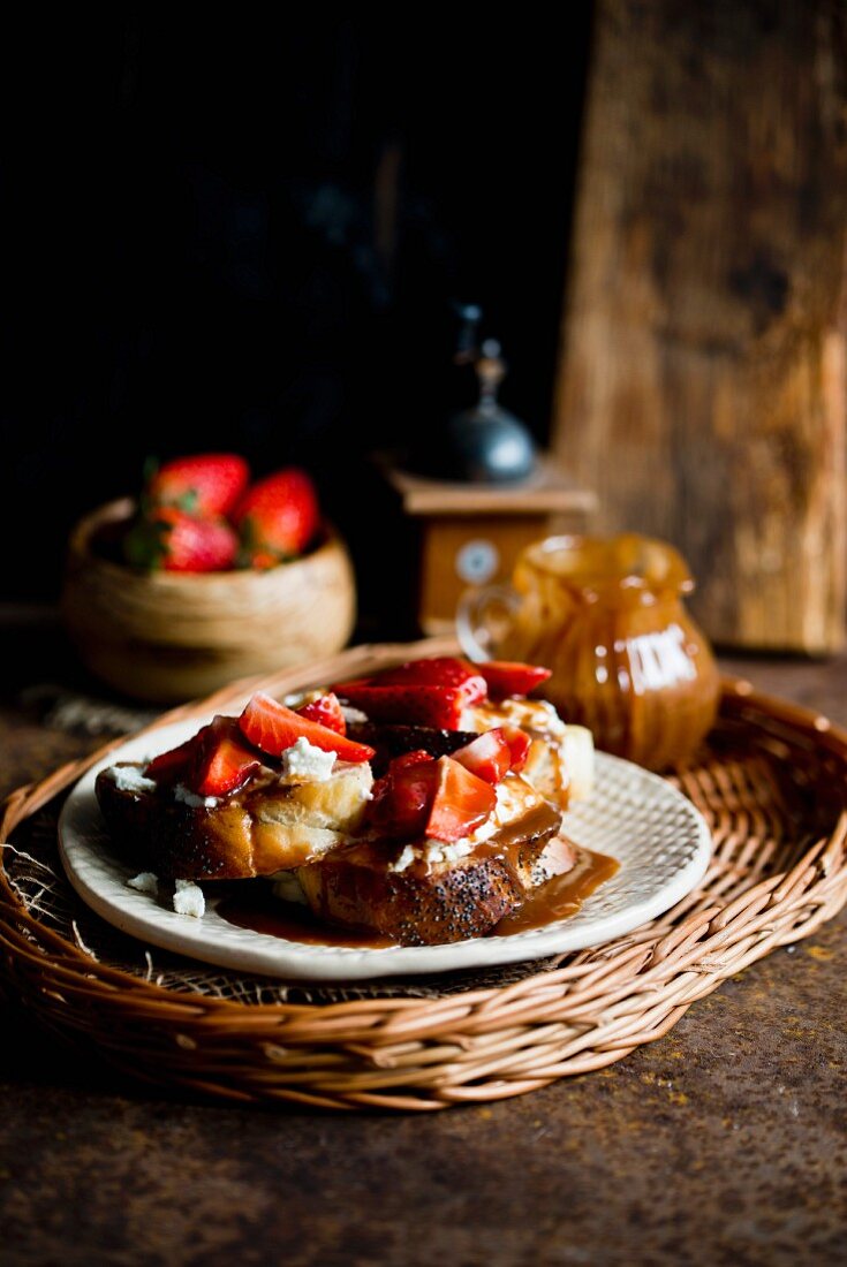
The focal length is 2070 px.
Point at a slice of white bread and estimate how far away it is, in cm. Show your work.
Location: (231, 822)
Endpoints: (110, 827), (363, 814)
Size in the image = sqrt((363 - 110)^2 + (827 - 814)^2) = 253 px
Real size ≈ 8.5 cm
Depth = focal length * real size / size in the image = 2070 * 8.5 / 253 = 69.5 cm
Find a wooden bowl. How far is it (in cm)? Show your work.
Location: (199, 616)
Endpoints: (62, 611), (354, 616)
Size in the image = sqrt((354 - 62)^2 + (616 - 611)^2) = 292 px
Real size ≈ 13.0 cm
Depth = focal length * real size / size in the image = 2070 * 13.0 / 292 = 92.2 cm
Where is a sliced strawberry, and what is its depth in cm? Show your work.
Location: (411, 702)
Endpoints: (337, 693), (473, 702)
Size in the image = sqrt((473 - 337)^2 + (702 - 693)^2) = 136 px
Real size ≈ 4.9 cm
Depth = focal length * real size / size in the image = 2070 * 4.9 / 136 = 74.6 cm
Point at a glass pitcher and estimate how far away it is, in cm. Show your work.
Location: (606, 643)
Endpoints: (515, 569), (710, 723)
Size in the image = sqrt((710 - 515)^2 + (723 - 569)^2) = 248 px
Real size ≈ 10.2 cm
Depth = focal length * real size / size in the image = 2070 * 10.2 / 248 = 85.1 cm
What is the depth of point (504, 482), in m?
1.00
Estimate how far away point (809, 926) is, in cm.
72.4
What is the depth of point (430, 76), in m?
1.01
